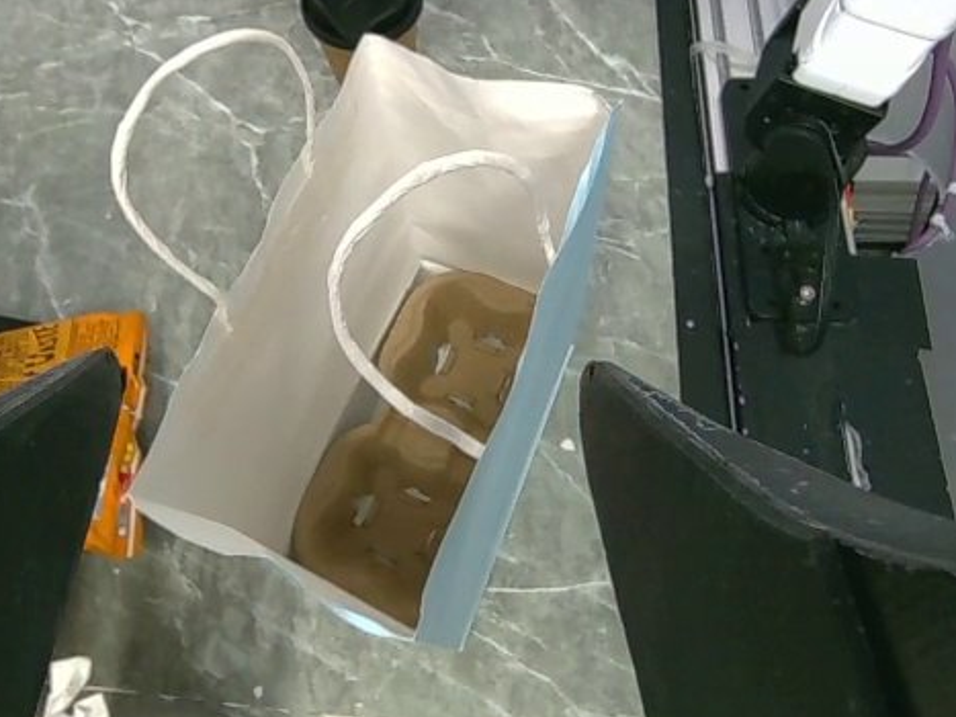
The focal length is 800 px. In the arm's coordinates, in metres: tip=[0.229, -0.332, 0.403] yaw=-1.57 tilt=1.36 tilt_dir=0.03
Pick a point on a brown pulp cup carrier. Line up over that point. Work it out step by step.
Brown pulp cup carrier: pixel (373, 517)
Going straight down, the gripper lands at: (455, 601)
Offset right in the image ≈ -0.050 m
Offset up in the image ≈ 0.049 m
Image right, in the arm's axes = (cos(yaw), sin(yaw)) = (cos(-1.57), sin(-1.57)) = (0.001, -1.000)
Image up, in the arm's axes = (-sin(yaw), cos(yaw)) = (1.000, 0.001)
Move = offset right × image right + offset up × image up = -0.050 × (0.001, -1.000) + 0.049 × (1.000, 0.001) = (0.049, 0.050) m
Target = tip + move = (0.229, -0.332) + (0.049, 0.050) = (0.278, -0.282) m
Length of the move = √(0.049² + 0.050²) = 0.070 m
Lined up already (within 0.02 m)? 0.070 ≥ 0.02, so no
